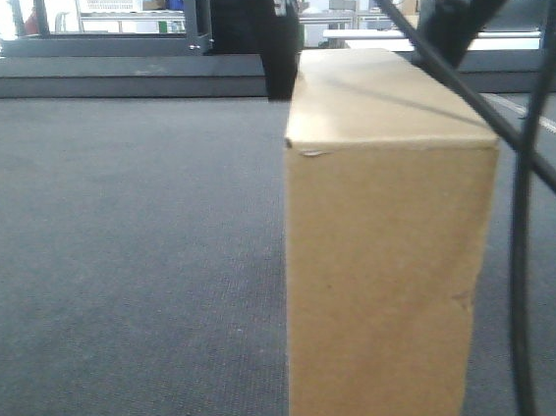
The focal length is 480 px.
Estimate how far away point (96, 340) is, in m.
0.293
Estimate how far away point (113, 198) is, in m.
0.515
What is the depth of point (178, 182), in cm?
55.8
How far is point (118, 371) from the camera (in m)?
0.268
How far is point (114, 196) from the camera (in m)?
0.521
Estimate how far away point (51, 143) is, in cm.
70.8
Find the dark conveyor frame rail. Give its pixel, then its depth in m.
(206, 75), 0.949 m
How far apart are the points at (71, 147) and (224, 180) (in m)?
0.270
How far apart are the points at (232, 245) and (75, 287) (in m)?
0.125
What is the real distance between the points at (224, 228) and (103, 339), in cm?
17.1
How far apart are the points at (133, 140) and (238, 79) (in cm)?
31.1
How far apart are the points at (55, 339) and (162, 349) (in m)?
0.069
